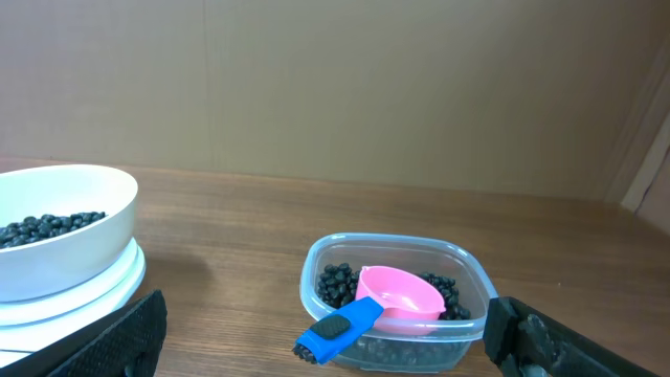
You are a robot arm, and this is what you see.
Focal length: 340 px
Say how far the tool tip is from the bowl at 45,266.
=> 27.6 cm.
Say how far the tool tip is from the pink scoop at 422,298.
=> 23.3 cm.
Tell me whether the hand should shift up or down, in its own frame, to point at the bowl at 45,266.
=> Down.
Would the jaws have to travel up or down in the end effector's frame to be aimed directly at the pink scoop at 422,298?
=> Down.
